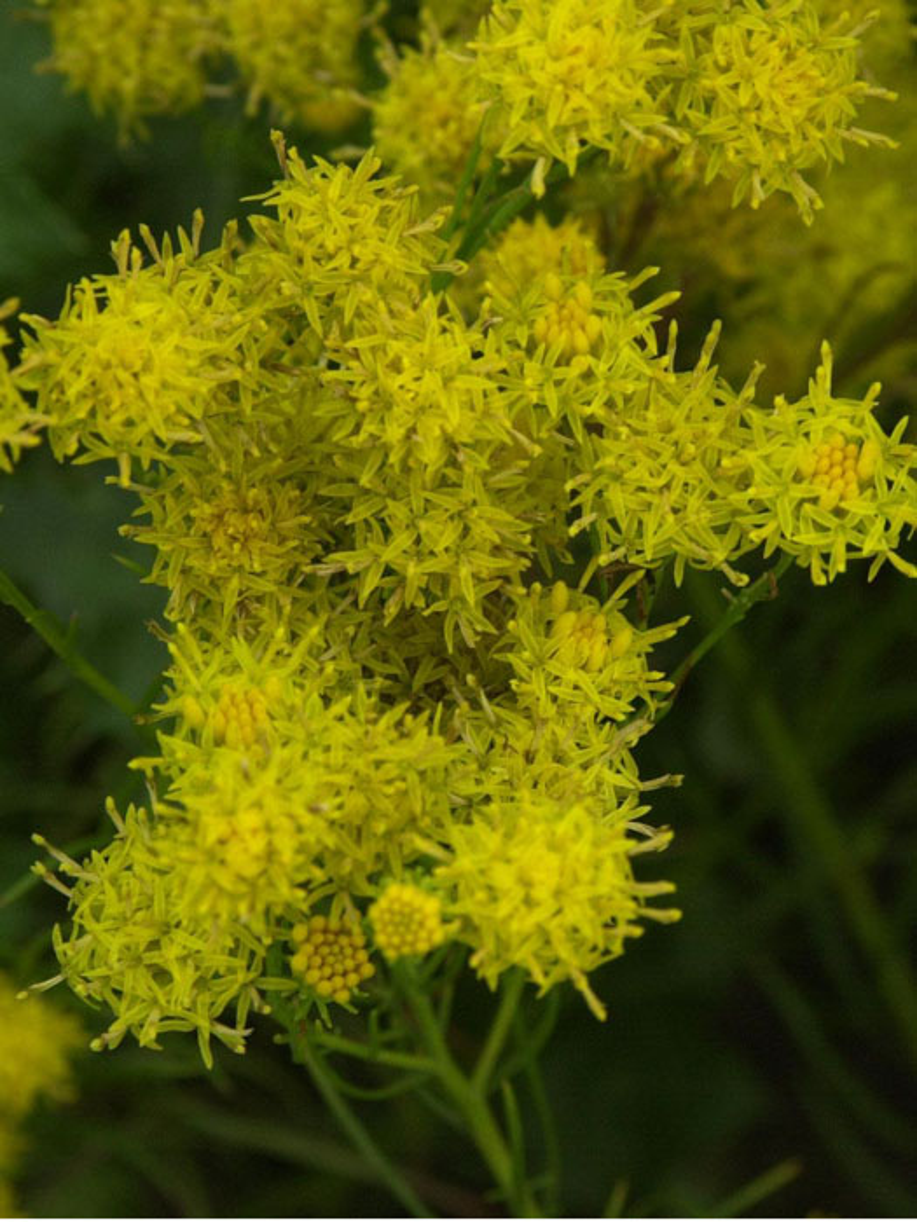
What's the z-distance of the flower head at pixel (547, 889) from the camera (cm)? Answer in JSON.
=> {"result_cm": 12.8}
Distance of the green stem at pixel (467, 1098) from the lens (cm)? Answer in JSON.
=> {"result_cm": 15.8}
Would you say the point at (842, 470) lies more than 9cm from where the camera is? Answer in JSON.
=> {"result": true}
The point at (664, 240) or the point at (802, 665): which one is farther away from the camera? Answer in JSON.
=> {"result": "point at (802, 665)"}
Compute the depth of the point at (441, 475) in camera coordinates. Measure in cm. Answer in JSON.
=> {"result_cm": 13.6}
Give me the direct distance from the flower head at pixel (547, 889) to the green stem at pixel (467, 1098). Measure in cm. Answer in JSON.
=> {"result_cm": 3.6}
